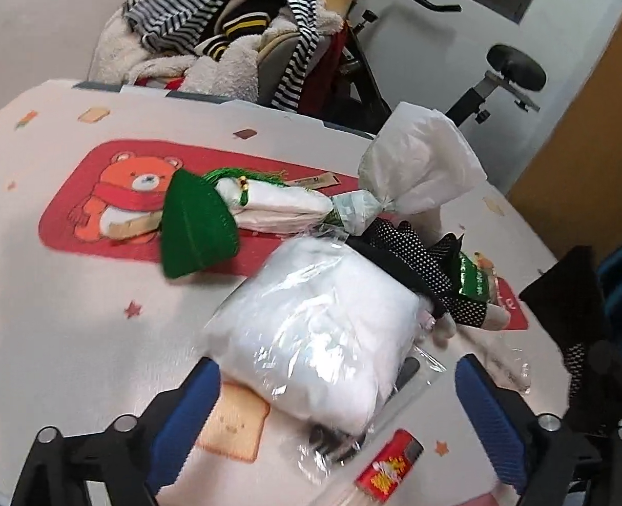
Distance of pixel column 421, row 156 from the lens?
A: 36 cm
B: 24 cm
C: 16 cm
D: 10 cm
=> B
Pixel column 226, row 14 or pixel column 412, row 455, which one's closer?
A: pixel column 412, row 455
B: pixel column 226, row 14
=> A
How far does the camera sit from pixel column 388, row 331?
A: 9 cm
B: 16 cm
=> B
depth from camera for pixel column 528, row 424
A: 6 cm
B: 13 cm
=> A
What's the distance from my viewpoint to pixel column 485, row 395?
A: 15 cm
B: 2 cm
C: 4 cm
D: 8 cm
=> D
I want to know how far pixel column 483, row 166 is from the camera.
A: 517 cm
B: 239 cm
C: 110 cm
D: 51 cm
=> C
